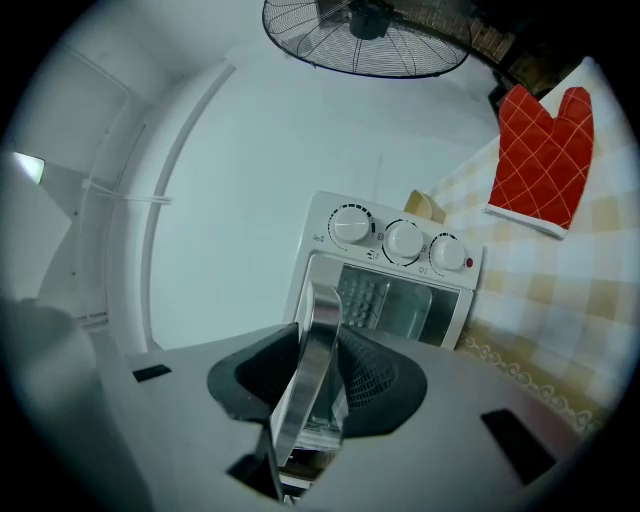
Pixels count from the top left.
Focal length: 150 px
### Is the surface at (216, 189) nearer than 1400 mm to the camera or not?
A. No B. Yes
B. Yes

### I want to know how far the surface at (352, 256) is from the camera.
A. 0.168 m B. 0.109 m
A. 0.168 m

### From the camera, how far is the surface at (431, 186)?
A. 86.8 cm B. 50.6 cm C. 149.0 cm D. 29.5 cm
B. 50.6 cm

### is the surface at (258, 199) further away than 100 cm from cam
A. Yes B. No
B. No

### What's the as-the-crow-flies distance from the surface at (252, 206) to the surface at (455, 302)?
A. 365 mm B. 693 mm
B. 693 mm

